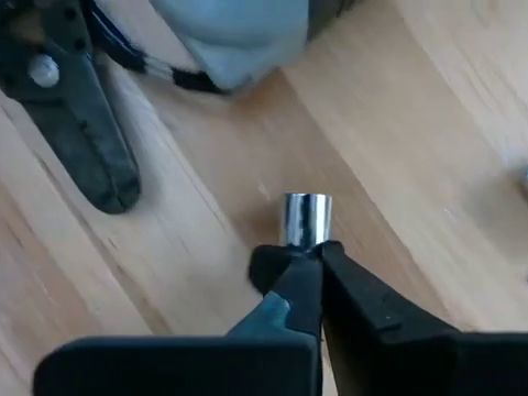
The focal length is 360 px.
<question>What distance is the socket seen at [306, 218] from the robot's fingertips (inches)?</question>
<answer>Approx. 0.6 in.</answer>
